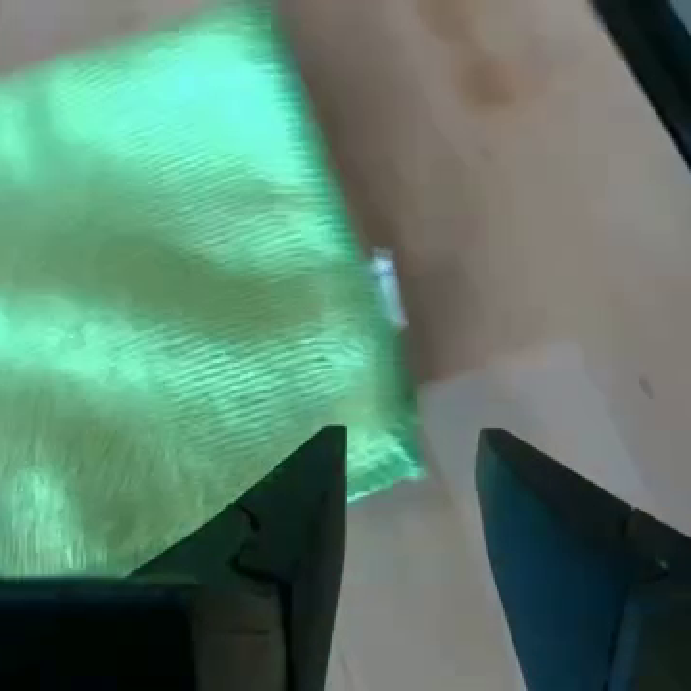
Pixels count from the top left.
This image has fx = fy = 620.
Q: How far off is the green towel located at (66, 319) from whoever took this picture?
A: Approx. 158 millimeters
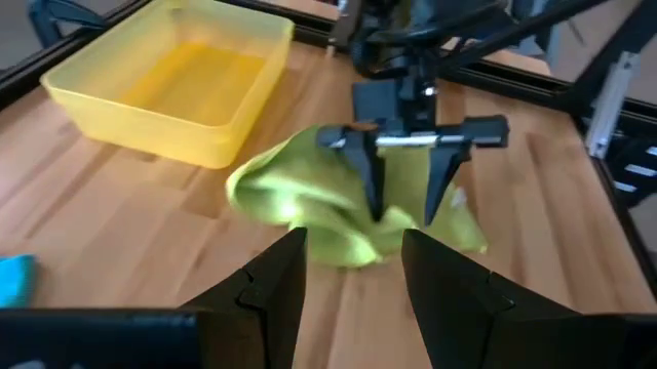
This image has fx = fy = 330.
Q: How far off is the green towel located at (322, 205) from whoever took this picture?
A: Approx. 289 millimeters
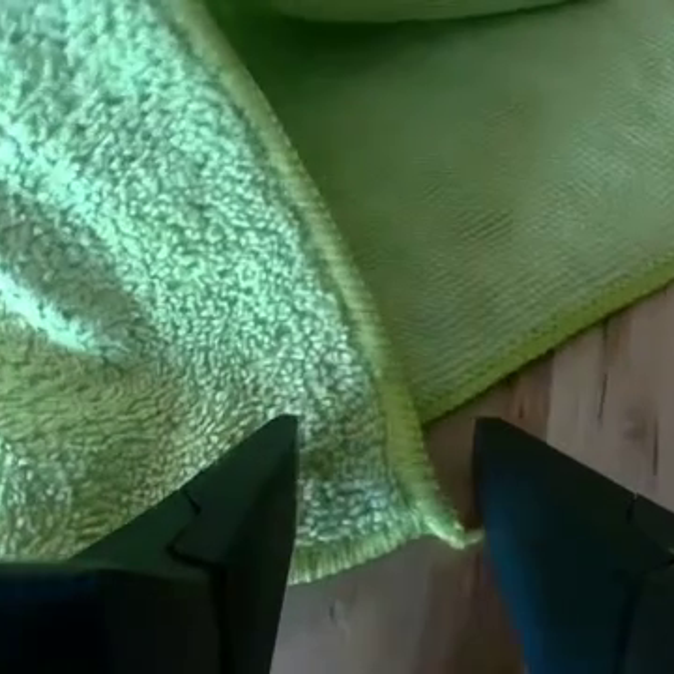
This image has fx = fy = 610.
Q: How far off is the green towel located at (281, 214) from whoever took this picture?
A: Approx. 111 millimeters
